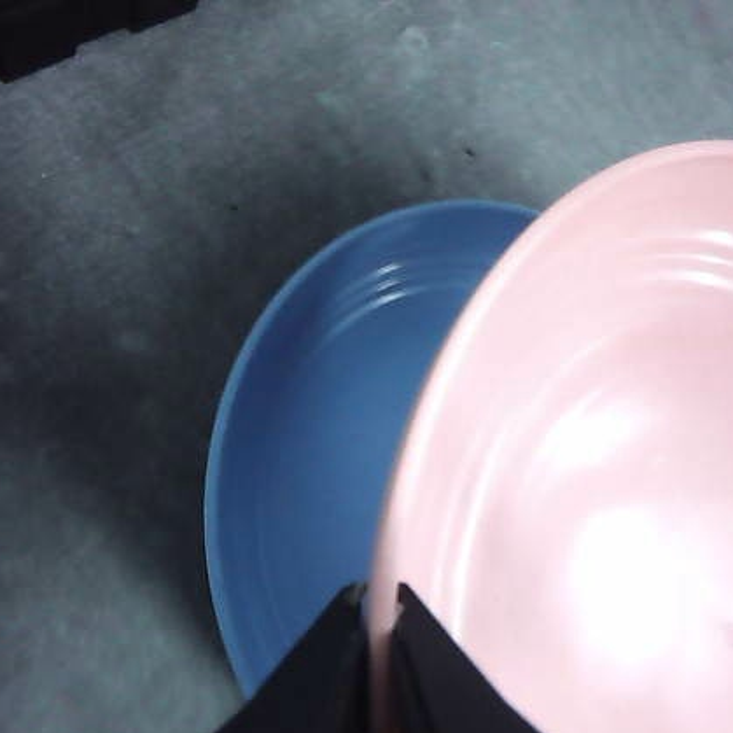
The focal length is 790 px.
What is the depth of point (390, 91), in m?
0.289
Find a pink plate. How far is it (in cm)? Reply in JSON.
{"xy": [656, 497], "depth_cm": 15.7}
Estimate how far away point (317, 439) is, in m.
0.245
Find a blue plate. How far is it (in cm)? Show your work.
Location: (331, 368)
Endpoints: (222, 639), (423, 206)
Size in the image = sqrt((423 - 222)^2 + (639 - 206)^2) = 477 px
True size ≈ 14.1 cm
Depth = focal length * true size / size in the image = 790 * 14.1 / 477 = 23.4 cm
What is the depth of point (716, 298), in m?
0.170
